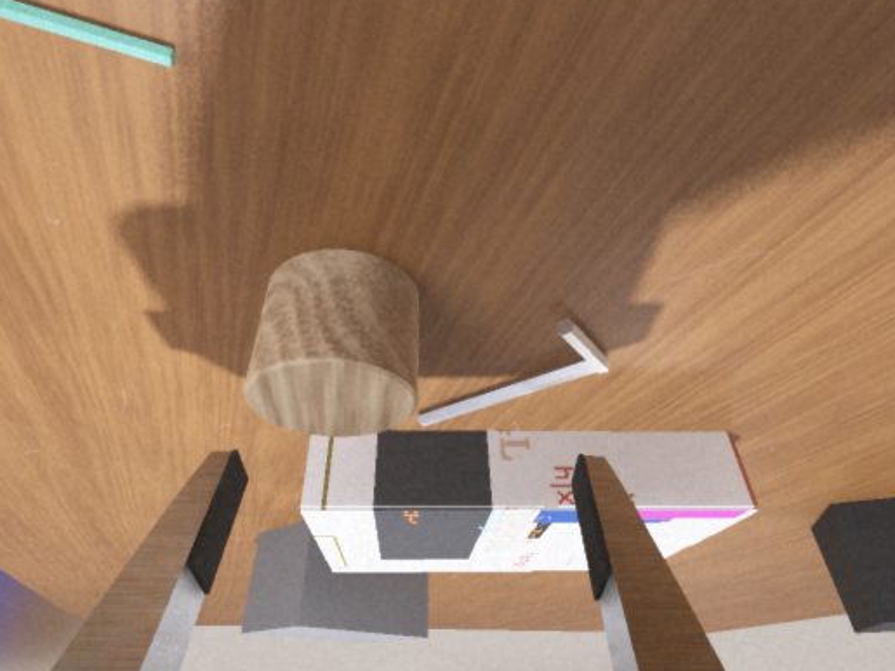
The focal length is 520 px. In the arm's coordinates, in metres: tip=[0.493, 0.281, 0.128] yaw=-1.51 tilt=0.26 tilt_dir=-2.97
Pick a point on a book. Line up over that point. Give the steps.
Book: at (508, 496)
Where the gripper would land: (411, 348)
Gap right in the picture ≈ 0.034 m
Gap up in the picture ≈ -0.065 m
Picture right, in the arm's axes = (cos(yaw), sin(yaw)) = (cos(-1.51), sin(-1.51)) = (0.061, -0.998)
Picture up, in the arm's axes = (-sin(yaw), cos(yaw)) = (0.998, 0.061)
Move = gap right * picture right + gap up * picture up = 0.034 * (0.061, -0.998) + (-0.065) * (0.998, 0.061) = (-0.063, -0.038) m
Target = tip + move = (0.493, 0.281) + (-0.063, -0.038) = (0.430, 0.243) m
Distance to move = sqrt((-0.063)^2 + (-0.038)^2) = 0.074 m
Lined up to begin with (within 0.02 m)? 0.074 >= 0.02, so no
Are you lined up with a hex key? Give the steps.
Hex key: at (527, 381)
Where the gripper would land: (411, 348)
Gap right in the picture ≈ 0.038 m
Gap up in the picture ≈ -0.017 m
Picture right, in the arm's axes = (cos(yaw), sin(yaw)) = (cos(-1.51), sin(-1.51)) = (0.061, -0.998)
Picture up, in the arm's axes = (-sin(yaw), cos(yaw)) = (0.998, 0.061)
Move = gap right * picture right + gap up * picture up = 0.038 * (0.061, -0.998) + (-0.017) * (0.998, 0.061) = (-0.015, -0.039) m
Target = tip + move = (0.493, 0.281) + (-0.015, -0.039) = (0.478, 0.242) m
Distance to move = sqrt((-0.015)^2 + (-0.039)^2) = 0.042 m
Lined up (within 0.02 m)? 0.042 >= 0.02, so no
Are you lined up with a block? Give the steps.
Block: at (329, 597)
Where the gripper would land: (411, 348)
Gap right in the picture ≈ -0.058 m
Gap up in the picture ≈ -0.207 m
Picture right, in the arm's axes = (cos(yaw), sin(yaw)) = (cos(-1.51), sin(-1.51)) = (0.061, -0.998)
Picture up, in the arm's axes = (-sin(yaw), cos(yaw)) = (0.998, 0.061)
Move = gap right * picture right + gap up * picture up = -0.058 * (0.061, -0.998) + (-0.207) * (0.998, 0.061) = (-0.210, 0.045) m
Target = tip + move = (0.493, 0.281) + (-0.210, 0.045) = (0.283, 0.326) m
Distance to move = sqrt((-0.210)^2 + 0.045^2) = 0.215 m
Lined up (within 0.02 m)? 0.215 >= 0.02, so no
